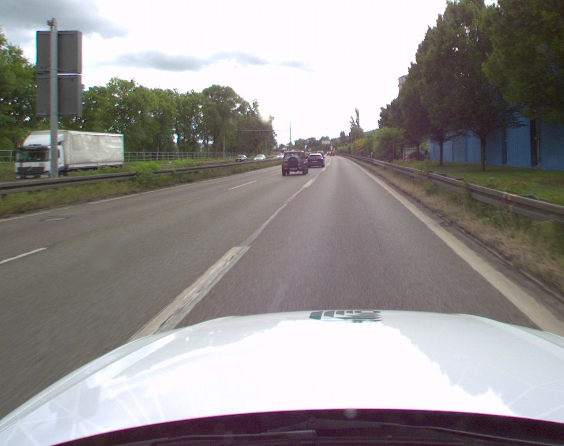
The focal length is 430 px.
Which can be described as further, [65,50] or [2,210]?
[65,50]

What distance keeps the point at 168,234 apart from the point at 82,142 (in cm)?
2713

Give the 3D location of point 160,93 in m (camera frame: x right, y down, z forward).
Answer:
(-18.23, -19.66, 66.80)

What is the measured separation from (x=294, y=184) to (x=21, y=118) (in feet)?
112

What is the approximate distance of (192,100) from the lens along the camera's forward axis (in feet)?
262

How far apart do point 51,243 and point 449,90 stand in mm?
29371

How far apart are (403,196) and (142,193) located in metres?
11.1

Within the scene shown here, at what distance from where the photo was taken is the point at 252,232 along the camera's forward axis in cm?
866

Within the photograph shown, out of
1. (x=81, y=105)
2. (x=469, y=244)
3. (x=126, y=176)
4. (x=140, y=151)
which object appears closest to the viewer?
(x=469, y=244)

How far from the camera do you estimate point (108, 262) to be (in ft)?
22.1

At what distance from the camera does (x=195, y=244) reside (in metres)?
7.78

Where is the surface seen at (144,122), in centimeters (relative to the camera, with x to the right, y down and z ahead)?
(-1991, -1484, 6558)

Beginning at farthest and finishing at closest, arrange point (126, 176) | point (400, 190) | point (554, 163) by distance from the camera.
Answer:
1. point (554, 163)
2. point (126, 176)
3. point (400, 190)

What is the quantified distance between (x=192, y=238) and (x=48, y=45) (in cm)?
1191

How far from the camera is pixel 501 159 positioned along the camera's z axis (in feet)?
129

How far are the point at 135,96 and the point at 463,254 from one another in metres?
56.8

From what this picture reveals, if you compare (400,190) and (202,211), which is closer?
(202,211)

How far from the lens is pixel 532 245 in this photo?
19.0ft

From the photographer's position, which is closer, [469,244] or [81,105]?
[469,244]

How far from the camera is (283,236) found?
8.00 metres

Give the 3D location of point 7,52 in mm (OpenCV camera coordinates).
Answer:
(-22718, -14257, 37770)

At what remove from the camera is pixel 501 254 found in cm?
579

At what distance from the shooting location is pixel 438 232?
772 cm
